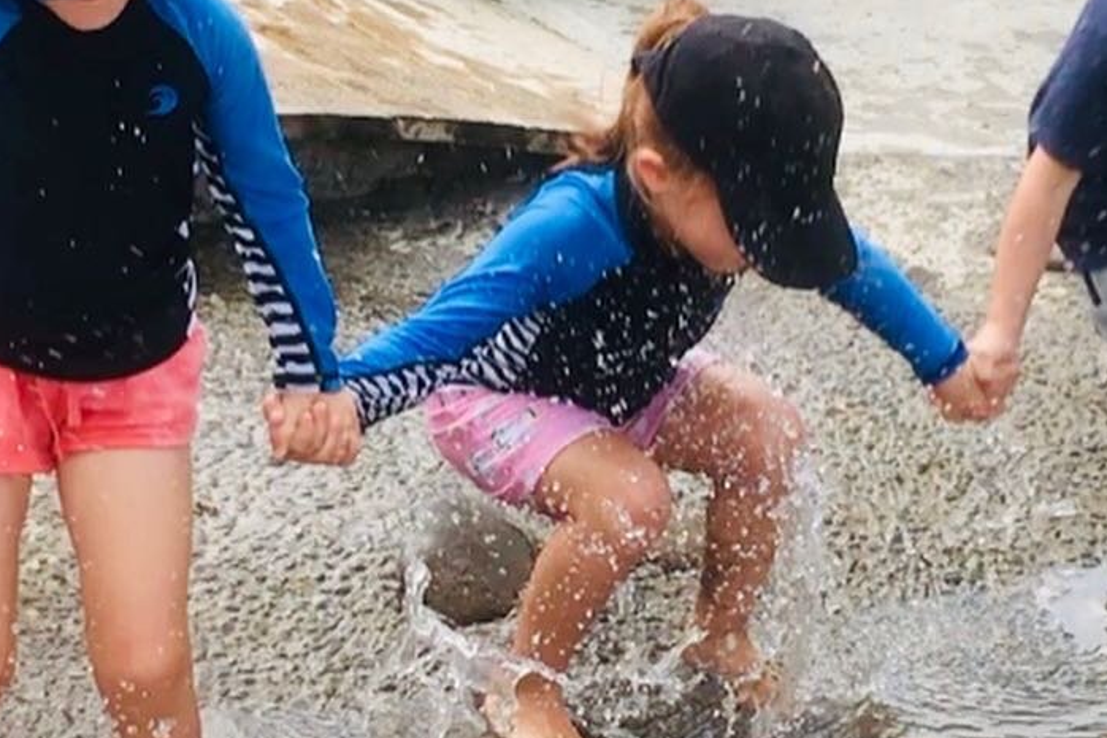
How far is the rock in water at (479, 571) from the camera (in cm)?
396.5
